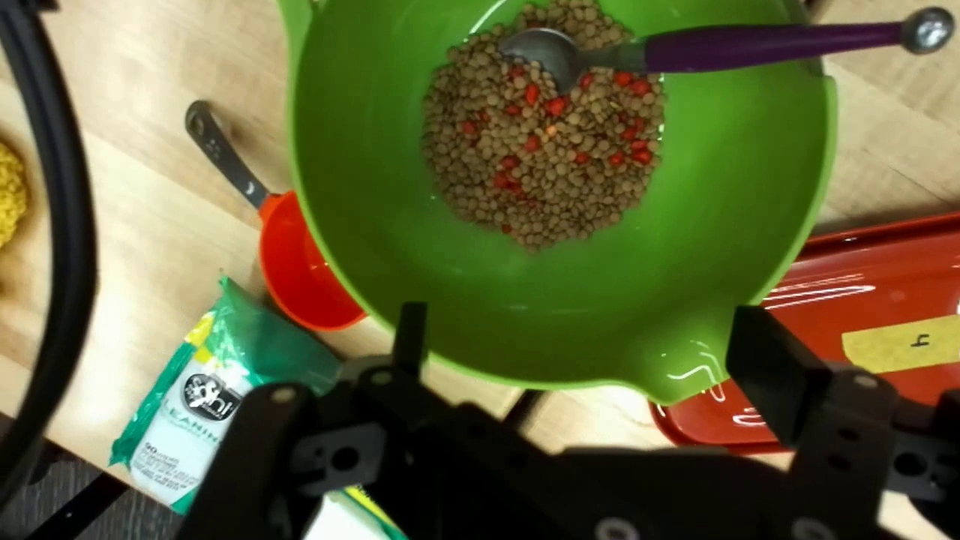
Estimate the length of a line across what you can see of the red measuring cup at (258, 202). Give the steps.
Real span ≈ 14.3 cm
Edges: (199, 100), (332, 330)
Span in pixels = √((332 − 199)² + (330 − 100)²) = 266 px
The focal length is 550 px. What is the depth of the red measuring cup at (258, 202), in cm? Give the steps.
Depth = focal length × real span ÷ span in pixels = 550 × 14.3 ÷ 266 = 29.6 cm
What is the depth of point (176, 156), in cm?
30.8
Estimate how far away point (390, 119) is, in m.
0.254
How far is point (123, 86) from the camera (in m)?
0.300
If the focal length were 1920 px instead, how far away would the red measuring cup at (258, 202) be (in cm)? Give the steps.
Depth = focal length × real span ÷ span in pixels = 1920 × 14.3 ÷ 266 = 103.2 cm
